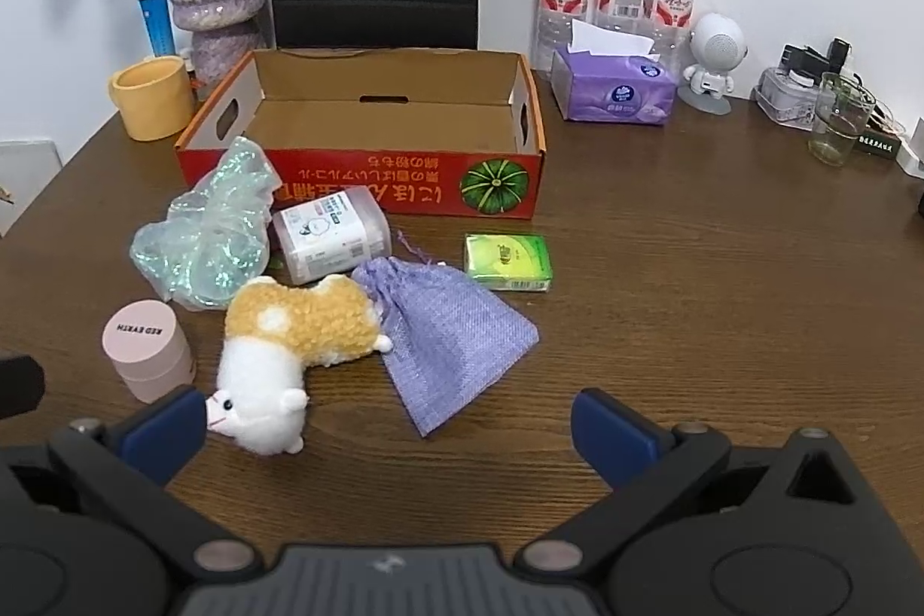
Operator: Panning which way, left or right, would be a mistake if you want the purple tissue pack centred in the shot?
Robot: left
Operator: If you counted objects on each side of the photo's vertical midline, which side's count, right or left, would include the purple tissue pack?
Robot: right
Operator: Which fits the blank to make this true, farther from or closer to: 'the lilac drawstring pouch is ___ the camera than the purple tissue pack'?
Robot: closer to
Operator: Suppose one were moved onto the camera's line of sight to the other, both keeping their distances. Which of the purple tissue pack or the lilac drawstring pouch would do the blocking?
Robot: the lilac drawstring pouch
